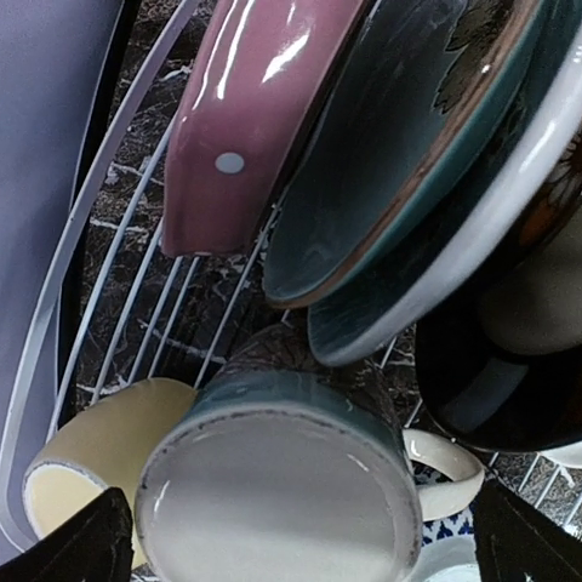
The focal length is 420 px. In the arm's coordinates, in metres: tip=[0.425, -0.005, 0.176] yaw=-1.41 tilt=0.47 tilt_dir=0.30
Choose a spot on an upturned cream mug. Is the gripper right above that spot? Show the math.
Upturned cream mug: pixel (280, 498)
Spot straight below the gripper: (304, 513)
Gap right in the picture ≈ -0.005 m
Gap up in the picture ≈ 0.006 m
Picture right, in the arm's axes = (cos(yaw), sin(yaw)) = (cos(-1.41), sin(-1.41)) = (0.160, -0.987)
Picture up, in the arm's axes = (-sin(yaw), cos(yaw)) = (0.987, 0.160)
Move = gap right * picture right + gap up * picture up = -0.005 * (0.160, -0.987) + 0.006 * (0.987, 0.160) = (0.005, 0.006) m
New position = tip + move = (0.425, -0.005) + (0.005, 0.006) = (0.430, 0.001) m
Length of the move = sqrt(0.005^2 + 0.006^2) = 0.008 m
Lined up (within 0.02 m)? 0.008 < 0.02, so yes
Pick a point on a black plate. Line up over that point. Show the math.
Black plate: pixel (563, 357)
Spot straight below the gripper: (304, 513)
Gap right in the picture ≈ 0.068 m
Gap up in the picture ≈ 0.036 m
Picture right, in the arm's axes = (cos(yaw), sin(yaw)) = (cos(-1.41), sin(-1.41)) = (0.160, -0.987)
Picture up, in the arm's axes = (-sin(yaw), cos(yaw)) = (0.987, 0.160)
Move = gap right * picture right + gap up * picture up = 0.068 * (0.160, -0.987) + 0.036 * (0.987, 0.160) = (0.046, -0.061) m
New position = tip + move = (0.425, -0.005) + (0.046, -0.061) = (0.471, -0.066) m
Length of the move = sqrt(0.046^2 + (-0.061)^2) = 0.076 m
Lined up already (within 0.02 m)? 0.076 >= 0.02, so no
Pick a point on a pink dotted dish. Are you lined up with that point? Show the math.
Pink dotted dish: pixel (244, 121)
Spot straight below the gripper: (304, 513)
Gap right in the picture ≈ -0.011 m
Gap up in the picture ≈ 0.091 m
Picture right, in the arm's axes = (cos(yaw), sin(yaw)) = (cos(-1.41), sin(-1.41)) = (0.160, -0.987)
Picture up, in the arm's axes = (-sin(yaw), cos(yaw)) = (0.987, 0.160)
Move = gap right * picture right + gap up * picture up = -0.011 * (0.160, -0.987) + 0.091 * (0.987, 0.160) = (0.088, 0.025) m
New position = tip + move = (0.425, -0.005) + (0.088, 0.025) = (0.513, 0.020) m
Length of the move = sqrt(0.088^2 + 0.025^2) = 0.091 m
Lined up (within 0.02 m)? 0.091 >= 0.02, so no
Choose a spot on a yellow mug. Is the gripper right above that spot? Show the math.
Yellow mug: pixel (98, 455)
Spot straight below the gripper: (304, 513)
Gap right in the picture ≈ -0.083 m
Gap up in the picture ≈ -0.006 m (as if seen from straight overhead; perspective puts the point's pixel above the landing spot)
Picture right, in the arm's axes = (cos(yaw), sin(yaw)) = (cos(-1.41), sin(-1.41)) = (0.160, -0.987)
Picture up, in the arm's axes = (-sin(yaw), cos(yaw)) = (0.987, 0.160)
Move = gap right * picture right + gap up * picture up = -0.083 * (0.160, -0.987) + (-0.006) * (0.987, 0.160) = (-0.019, 0.081) m
New position = tip + move = (0.425, -0.005) + (-0.019, 0.081) = (0.406, 0.076) m
Length of the move = sqrt((-0.019)^2 + 0.081^2) = 0.083 m
Lined up (within 0.02 m)? 0.083 >= 0.02, so no
